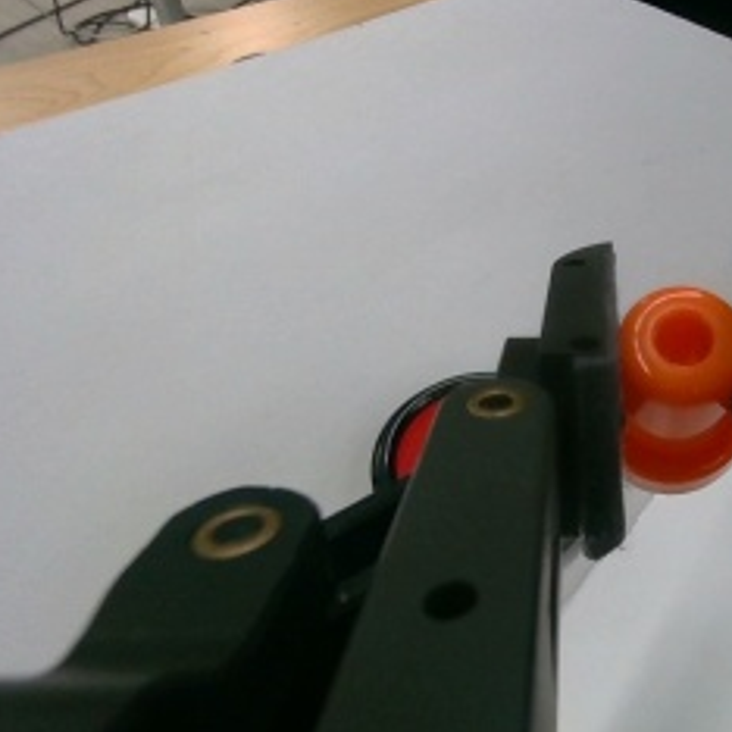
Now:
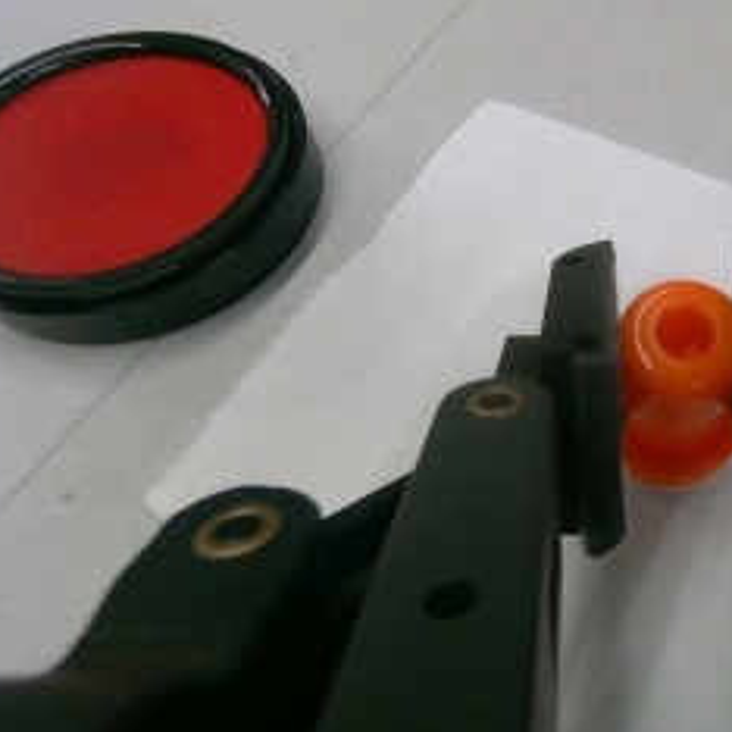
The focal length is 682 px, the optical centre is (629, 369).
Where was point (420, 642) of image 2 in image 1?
on the gripper
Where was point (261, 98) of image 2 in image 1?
hidden
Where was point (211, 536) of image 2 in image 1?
on the gripper
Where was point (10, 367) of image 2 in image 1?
hidden
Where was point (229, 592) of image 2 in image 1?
on the gripper
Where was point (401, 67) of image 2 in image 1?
hidden
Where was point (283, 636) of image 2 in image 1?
on the gripper
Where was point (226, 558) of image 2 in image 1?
on the gripper
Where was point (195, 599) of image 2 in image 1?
on the gripper
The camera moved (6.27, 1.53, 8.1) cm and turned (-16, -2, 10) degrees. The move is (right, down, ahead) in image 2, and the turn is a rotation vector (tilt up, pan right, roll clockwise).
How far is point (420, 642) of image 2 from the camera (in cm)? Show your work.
In image 1: it moves with the camera, so can't triangulate
Estimated depth: about 4.6 cm
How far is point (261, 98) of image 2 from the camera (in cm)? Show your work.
In image 1: hidden, so can't triangulate
Estimated depth: about 13.4 cm
